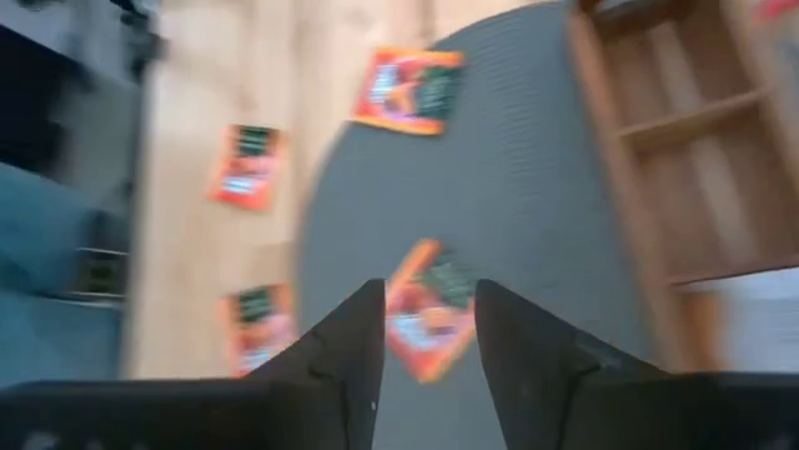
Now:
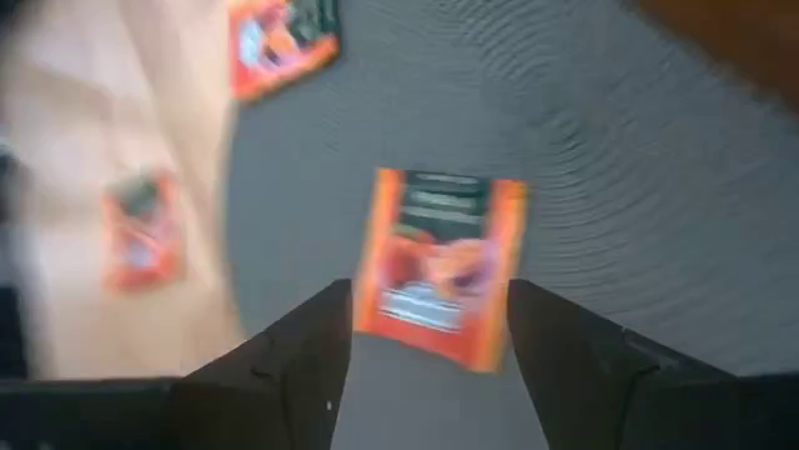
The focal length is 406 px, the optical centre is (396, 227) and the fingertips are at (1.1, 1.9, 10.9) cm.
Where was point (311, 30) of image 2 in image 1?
[430, 108]
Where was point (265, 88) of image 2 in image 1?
[374, 124]
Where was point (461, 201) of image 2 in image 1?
[462, 278]
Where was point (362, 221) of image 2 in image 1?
[399, 259]
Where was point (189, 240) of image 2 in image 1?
[280, 189]
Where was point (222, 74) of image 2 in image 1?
[350, 91]
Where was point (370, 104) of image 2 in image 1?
[440, 185]
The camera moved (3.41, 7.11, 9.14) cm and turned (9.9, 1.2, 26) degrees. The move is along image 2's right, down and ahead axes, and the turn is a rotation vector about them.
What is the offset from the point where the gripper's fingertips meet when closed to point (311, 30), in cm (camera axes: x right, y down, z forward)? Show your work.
Same point in image 1: (430, 108)
Lens distortion: small
With the camera's turn undone = (430, 108) rotated by (-9.9, -1.2, -26) degrees = (382, 178)
Disparity in y = 178 - 30 = 148 px
Pixels from centre = 178 - 227 = -49 px
Depth = (focal length * move down - pixels from centre * move ahead) / disparity = (406 * 7.11 - (-49) * 9.14) / 148 = (2886.66 - (-447.86)) / 148 = 3334.52 / 148 = 22.5 cm
Right of the camera = (x - centre x) * depth / focal length = (311 - 396) * 22.5 / 406 = -4.7 cm
Down from the camera = (y - centre y) * depth / focal length = (30 - 227) * 22.5 / 406 = -10.9 cm
Offset = (right, down, depth) - fingertips = (-4.7, -10.9, 22.5) - (1.1, 1.9, 10.9) = (-5.8, -12.8, 11.6) cm
Is that point where the fingertips would close? no
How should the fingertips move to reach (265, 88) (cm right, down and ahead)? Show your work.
Same point in image 1: (374, 124)
Lens distortion: small
With the camera's turn undone = (374, 124) rotated by (-9.9, -1.2, -26) degrees = (340, 215)
Disparity in y = 215 - 88 = 127 px
Pixels from centre = 215 - 227 = -12 px
Depth = (focal length * move down - pixels from centre * move ahead) / disparity = (406 * 7.11 - (-12) * 9.14) / 127 = (2886.66 - (-109.68)) / 127 = 2996.34 / 127 = 23.6 cm
Right of the camera = (x - centre x) * depth / focal length = (265 - 396) * 23.6 / 406 = -7.6 cm
Down from the camera = (y - centre y) * depth / focal length = (88 - 227) * 23.6 / 406 = -8.1 cm
Offset = (right, down, depth) - fingertips = (-7.6, -8.1, 23.6) - (1.1, 1.9, 10.9) = (-8.7, -10.0, 12.7) cm
Is that point where the fingertips would close? no
